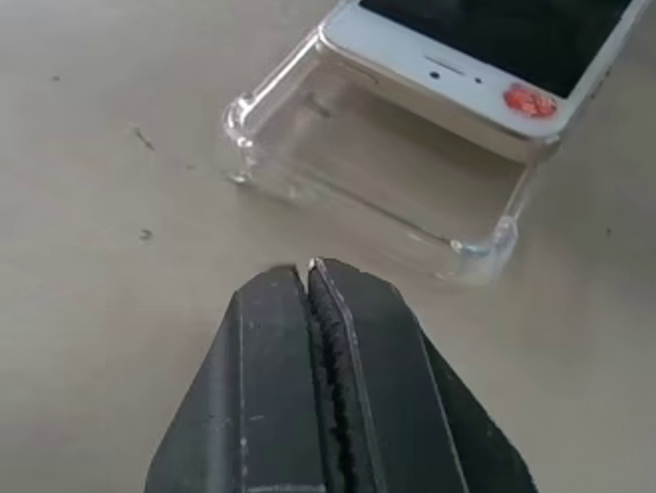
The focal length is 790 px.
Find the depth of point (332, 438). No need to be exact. 7 centimeters
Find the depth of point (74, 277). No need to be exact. 13 centimeters
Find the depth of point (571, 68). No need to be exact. 18 centimeters
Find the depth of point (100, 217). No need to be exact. 14 centimeters
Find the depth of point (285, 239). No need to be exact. 15 centimeters
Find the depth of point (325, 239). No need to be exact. 15 centimeters
